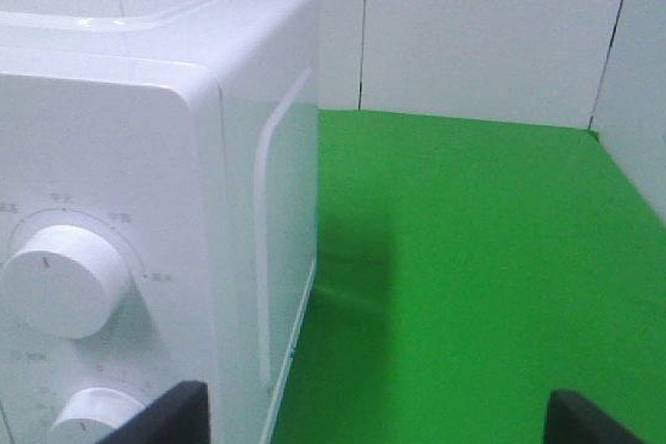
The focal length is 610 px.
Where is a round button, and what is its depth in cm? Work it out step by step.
Location: (65, 280)
Edges: (26, 322), (106, 242)
Size in the image = sqrt((106 - 26)^2 + (322 - 242)^2) = 113 px
Physical size: about 3.8 cm
Distance from the camera = focal length * physical size / size in the image = 610 * 3.8 / 113 = 20.5 cm
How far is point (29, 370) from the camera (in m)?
0.241
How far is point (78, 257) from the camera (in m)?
0.201
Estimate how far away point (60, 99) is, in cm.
18.7
